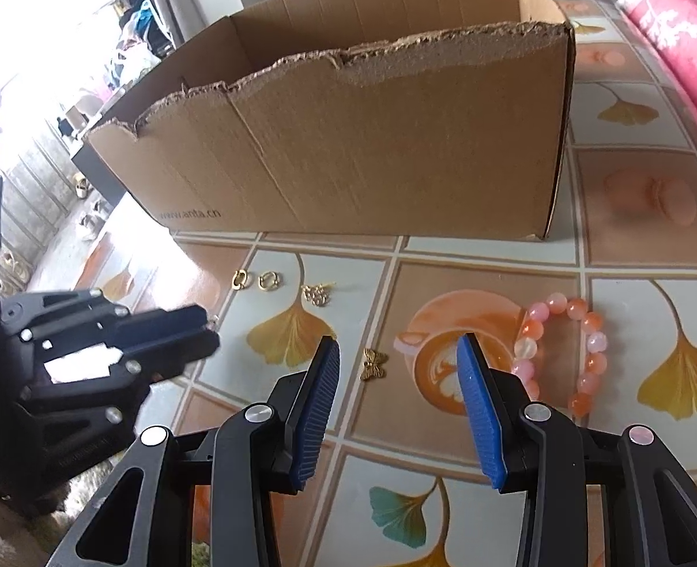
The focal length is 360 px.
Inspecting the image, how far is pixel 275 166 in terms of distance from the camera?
0.26 meters

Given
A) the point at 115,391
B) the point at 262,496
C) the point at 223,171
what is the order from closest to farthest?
the point at 262,496 → the point at 115,391 → the point at 223,171

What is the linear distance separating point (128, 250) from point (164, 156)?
23.3 cm

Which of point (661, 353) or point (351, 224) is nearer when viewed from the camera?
point (661, 353)

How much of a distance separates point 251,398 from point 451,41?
0.887 feet

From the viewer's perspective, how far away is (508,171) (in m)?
0.20

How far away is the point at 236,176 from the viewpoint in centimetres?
28.2

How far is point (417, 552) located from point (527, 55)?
28.2cm

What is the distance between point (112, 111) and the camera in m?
0.32

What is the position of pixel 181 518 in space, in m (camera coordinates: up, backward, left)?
(-0.054, -0.062, 0.040)

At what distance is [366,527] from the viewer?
184mm

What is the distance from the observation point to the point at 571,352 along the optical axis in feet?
0.65

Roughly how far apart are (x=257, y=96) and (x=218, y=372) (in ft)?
0.71

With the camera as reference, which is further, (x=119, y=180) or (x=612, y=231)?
(x=119, y=180)

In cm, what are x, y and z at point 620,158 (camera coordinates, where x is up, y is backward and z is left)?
(12.3, -26.0, -26.8)

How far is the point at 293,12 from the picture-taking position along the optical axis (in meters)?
0.44

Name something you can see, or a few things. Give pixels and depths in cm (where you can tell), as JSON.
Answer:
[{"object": "open cardboard box", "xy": [360, 139], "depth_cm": 21.4}, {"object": "gold butterfly charm", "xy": [373, 363], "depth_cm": 24.5}, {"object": "pink bead bracelet", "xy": [592, 322]}]

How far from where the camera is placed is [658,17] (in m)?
0.42
